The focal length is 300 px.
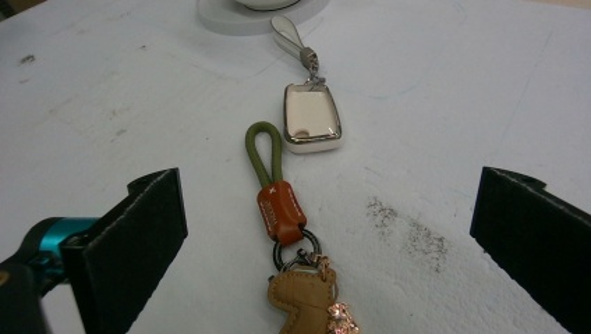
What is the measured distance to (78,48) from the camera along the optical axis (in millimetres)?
373

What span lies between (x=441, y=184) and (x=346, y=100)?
99mm

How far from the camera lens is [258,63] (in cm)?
29.5

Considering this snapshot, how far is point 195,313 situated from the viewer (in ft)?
0.519

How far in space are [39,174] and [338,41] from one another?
28.6cm

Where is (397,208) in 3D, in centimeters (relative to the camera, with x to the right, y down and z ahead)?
(6.1, 2.5, 18.0)

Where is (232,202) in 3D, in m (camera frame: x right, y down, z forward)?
(-0.041, 0.024, 0.198)

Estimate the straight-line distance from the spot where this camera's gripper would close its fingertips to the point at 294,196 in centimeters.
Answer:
7.3

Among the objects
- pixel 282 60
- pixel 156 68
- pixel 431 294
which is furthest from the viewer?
pixel 156 68

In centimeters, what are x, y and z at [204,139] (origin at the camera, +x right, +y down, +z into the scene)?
(-7.2, -2.1, 23.9)

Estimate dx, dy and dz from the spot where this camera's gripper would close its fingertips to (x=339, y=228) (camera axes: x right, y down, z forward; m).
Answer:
(0.017, 0.030, 0.064)

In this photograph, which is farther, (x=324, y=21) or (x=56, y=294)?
(x=324, y=21)

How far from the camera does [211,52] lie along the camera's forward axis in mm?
321

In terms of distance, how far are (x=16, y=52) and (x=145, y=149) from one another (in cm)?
31.6

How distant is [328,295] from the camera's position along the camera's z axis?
0.147 m

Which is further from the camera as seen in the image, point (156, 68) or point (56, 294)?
point (156, 68)

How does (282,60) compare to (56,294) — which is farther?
(282,60)

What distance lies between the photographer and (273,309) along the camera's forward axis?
6.08 inches

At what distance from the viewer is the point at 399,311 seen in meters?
0.146

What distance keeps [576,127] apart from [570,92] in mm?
36

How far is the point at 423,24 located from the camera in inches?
11.71

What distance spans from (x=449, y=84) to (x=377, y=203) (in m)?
0.128

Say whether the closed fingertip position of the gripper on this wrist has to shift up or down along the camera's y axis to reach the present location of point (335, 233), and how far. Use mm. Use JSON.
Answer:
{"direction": "down", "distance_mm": 32}

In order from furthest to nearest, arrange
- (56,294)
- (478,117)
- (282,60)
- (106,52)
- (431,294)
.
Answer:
(106,52) → (282,60) → (478,117) → (56,294) → (431,294)

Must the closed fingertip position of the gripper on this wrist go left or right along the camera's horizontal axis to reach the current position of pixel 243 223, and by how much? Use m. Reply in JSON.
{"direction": "left", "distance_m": 0.041}

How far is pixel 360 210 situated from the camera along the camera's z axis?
182 millimetres

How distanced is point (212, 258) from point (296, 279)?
2.18 inches
